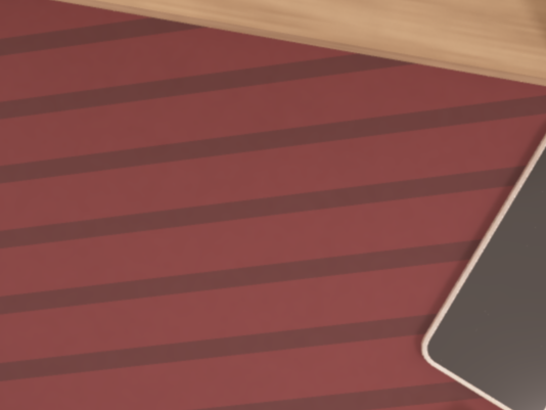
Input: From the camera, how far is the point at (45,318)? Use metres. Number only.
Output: 0.464
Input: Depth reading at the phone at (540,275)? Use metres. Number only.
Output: 0.452
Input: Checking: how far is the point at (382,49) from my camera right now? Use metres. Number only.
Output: 0.452
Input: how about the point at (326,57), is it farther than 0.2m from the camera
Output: yes
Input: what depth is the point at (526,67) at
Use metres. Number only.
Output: 0.450
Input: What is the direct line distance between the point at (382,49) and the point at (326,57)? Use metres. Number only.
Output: 0.033
